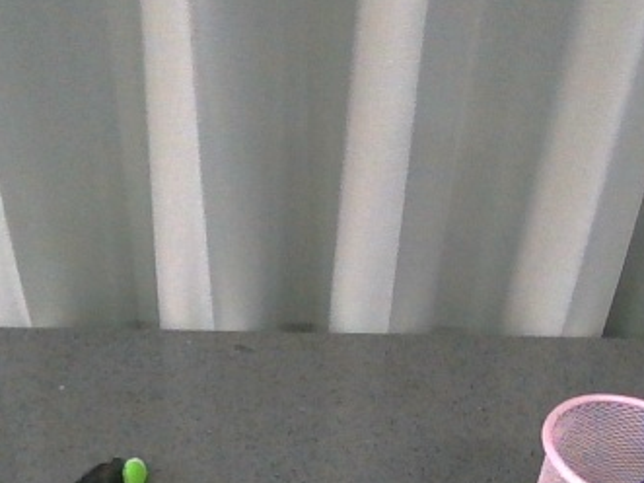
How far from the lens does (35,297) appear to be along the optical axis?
62.5 centimetres

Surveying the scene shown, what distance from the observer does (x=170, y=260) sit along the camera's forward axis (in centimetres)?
62.6

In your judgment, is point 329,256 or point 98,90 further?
point 329,256

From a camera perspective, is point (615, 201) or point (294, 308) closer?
point (615, 201)

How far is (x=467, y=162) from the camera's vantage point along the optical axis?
636 mm

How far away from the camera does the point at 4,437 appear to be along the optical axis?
20.20 inches

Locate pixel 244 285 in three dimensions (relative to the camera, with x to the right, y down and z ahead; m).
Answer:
(-0.064, 0.037, 0.641)

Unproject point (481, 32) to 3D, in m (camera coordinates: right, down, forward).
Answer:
(0.116, -0.151, 0.587)

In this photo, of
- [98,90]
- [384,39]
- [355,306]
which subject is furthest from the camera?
[355,306]

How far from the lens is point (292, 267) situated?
675mm

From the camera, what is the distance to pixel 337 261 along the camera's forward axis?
0.653 m

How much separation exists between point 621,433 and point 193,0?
37.6cm

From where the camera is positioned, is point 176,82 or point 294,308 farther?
point 294,308

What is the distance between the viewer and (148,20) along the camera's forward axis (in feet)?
1.795

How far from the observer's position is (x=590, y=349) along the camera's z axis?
0.661 metres

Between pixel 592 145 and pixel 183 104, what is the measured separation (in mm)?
305

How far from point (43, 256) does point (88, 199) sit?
0.191ft

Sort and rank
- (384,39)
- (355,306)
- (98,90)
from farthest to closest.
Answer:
(355,306), (98,90), (384,39)

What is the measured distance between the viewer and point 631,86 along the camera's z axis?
0.573 m

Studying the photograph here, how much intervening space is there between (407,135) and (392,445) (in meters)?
0.222

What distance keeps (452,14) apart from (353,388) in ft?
0.907

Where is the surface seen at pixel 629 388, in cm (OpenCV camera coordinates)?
(24.5, 11.7, 61.2)

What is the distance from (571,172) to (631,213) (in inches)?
2.65
